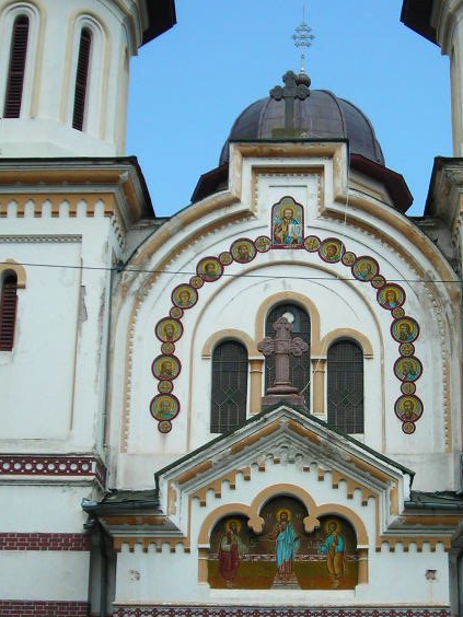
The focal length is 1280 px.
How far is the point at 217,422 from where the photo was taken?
2116 centimetres

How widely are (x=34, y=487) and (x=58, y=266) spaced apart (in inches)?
147

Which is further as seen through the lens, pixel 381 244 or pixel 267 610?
pixel 381 244

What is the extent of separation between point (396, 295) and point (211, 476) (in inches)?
197

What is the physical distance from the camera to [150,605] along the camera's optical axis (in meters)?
18.4

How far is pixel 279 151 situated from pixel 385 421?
16.8 feet

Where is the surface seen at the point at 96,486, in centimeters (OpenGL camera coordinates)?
(-209, -276, -1997)

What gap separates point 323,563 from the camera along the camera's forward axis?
60.6 ft

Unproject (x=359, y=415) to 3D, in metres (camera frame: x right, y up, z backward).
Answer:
(2.11, -1.76, -21.05)

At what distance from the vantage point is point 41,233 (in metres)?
21.5

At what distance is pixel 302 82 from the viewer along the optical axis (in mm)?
23197

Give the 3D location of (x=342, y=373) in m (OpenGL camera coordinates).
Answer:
(1.85, -1.09, -21.36)

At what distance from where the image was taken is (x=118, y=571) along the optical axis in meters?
18.6

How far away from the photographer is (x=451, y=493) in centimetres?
1998

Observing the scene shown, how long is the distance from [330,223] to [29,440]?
634cm

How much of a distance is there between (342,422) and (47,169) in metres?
6.43

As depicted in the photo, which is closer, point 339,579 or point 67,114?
point 339,579

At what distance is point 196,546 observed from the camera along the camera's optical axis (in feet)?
61.1

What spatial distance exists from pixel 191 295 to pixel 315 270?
2175 mm

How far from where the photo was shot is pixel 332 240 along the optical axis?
2210 centimetres
